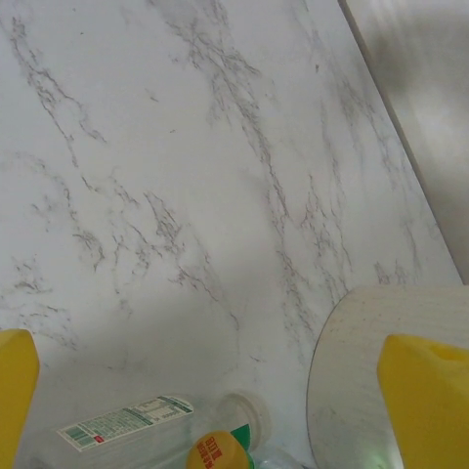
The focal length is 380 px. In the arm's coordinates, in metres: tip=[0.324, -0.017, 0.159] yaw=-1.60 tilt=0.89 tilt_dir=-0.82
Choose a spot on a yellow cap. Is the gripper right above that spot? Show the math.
Yellow cap: pixel (217, 449)
Going straight down, the gripper lands at: (29, 297)
Gap right in the image: about 0.068 m
Gap up in the image: about -0.072 m
Image right, in the arm's axes = (cos(yaw), sin(yaw)) = (cos(-1.60), sin(-1.60)) = (-0.029, -1.000)
Image up, in the arm's axes = (-sin(yaw), cos(yaw)) = (1.000, -0.029)
Move = gap right * image right + gap up * image up = 0.068 * (-0.029, -1.000) + (-0.072) * (1.000, -0.029) = (-0.074, -0.066) m
Target = tip + move = (0.324, -0.017) + (-0.074, -0.066) = (0.250, -0.083) m
Length of the move = sqrt((-0.074)^2 + (-0.066)^2) = 0.099 m
Lined up (within 0.02 m)? 0.099 >= 0.02, so no
